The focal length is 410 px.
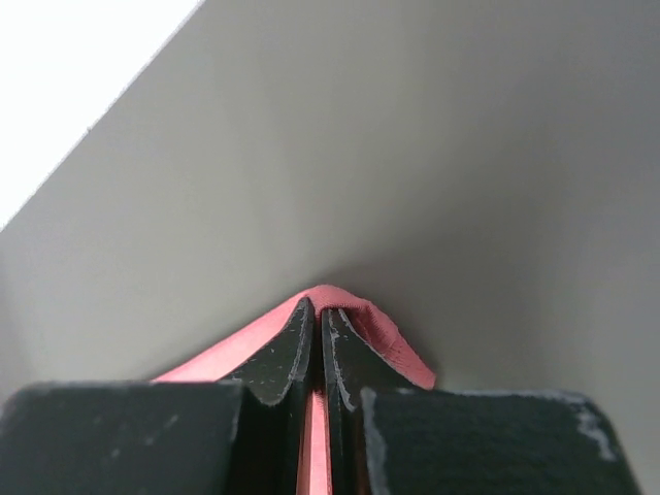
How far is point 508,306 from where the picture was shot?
121mm

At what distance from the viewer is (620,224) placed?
10.1cm

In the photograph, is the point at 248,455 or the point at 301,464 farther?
the point at 301,464

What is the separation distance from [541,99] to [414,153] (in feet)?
0.13

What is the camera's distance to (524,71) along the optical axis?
4.25 inches

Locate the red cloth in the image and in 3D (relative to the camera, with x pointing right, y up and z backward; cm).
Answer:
(382, 330), at (1.8, -2.8, -14.1)

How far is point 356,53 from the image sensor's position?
137mm

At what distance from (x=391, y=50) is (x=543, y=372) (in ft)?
0.36

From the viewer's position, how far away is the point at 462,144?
12.1cm

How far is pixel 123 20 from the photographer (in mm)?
188

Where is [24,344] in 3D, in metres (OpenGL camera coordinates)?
(-0.336, -0.103, -0.439)

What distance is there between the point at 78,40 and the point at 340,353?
209mm

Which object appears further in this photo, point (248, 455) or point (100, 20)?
point (100, 20)

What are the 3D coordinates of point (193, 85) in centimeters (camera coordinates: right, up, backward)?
(-6.5, 7.8, -19.0)

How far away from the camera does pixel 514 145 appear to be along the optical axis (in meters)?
0.11

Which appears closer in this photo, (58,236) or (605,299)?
(605,299)

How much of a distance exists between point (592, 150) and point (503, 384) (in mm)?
72

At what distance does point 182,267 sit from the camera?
222mm
